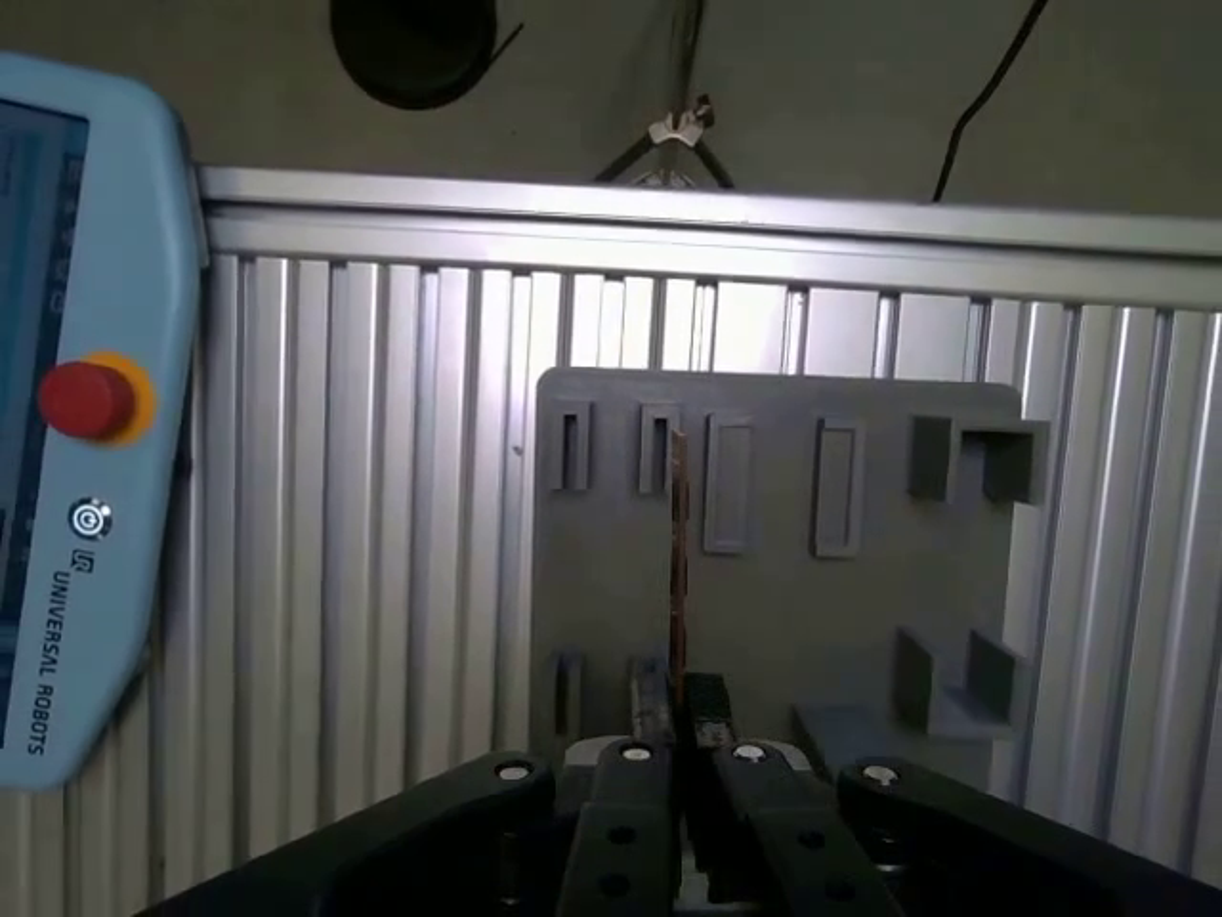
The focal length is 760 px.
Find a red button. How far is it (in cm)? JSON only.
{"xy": [84, 402], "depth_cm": 27.9}
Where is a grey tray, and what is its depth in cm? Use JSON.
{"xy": [802, 612], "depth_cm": 32.8}
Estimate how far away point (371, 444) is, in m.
0.330
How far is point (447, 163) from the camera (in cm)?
111.3
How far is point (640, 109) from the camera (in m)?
1.093
